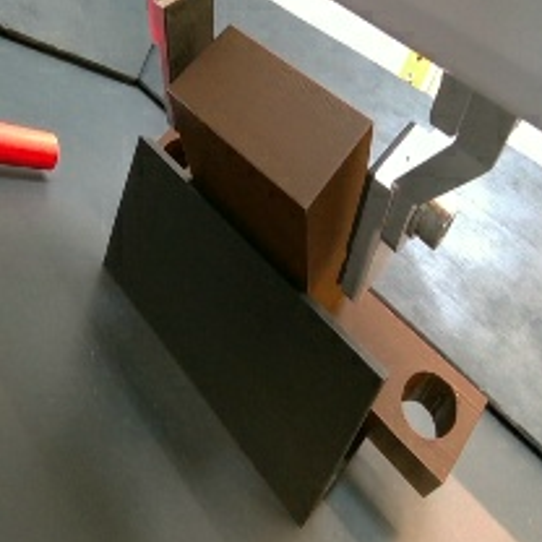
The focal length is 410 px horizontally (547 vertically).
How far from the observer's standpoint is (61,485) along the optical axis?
0.331 ft

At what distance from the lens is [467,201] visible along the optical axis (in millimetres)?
391

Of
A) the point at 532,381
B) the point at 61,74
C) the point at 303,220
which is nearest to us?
the point at 303,220

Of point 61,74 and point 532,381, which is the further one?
point 61,74

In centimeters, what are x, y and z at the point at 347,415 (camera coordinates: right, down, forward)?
(2.3, 3.3, 12.7)

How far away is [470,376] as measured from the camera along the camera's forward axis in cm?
32.5

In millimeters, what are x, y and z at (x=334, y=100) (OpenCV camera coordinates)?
(19, -38, 122)

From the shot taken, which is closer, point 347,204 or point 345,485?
point 347,204

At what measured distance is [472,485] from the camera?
22.1cm

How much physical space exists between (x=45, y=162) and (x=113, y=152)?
92mm

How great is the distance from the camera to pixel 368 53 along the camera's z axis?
1.844 ft

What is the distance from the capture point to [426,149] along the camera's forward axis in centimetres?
10.1

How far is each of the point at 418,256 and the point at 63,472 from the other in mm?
327

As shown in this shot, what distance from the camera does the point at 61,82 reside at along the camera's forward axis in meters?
0.344

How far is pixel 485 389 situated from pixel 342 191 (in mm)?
258

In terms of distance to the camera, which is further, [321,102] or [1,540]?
[321,102]

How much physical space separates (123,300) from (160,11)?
8.9cm

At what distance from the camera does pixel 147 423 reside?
13.1 cm

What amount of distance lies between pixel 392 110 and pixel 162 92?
0.859ft

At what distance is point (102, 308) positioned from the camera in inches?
6.29

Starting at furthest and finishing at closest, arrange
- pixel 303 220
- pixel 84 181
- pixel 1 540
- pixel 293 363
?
pixel 84 181, pixel 293 363, pixel 303 220, pixel 1 540

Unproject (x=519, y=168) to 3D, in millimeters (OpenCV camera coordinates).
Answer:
(237, -74, 404)

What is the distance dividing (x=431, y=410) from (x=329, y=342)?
7.7 cm
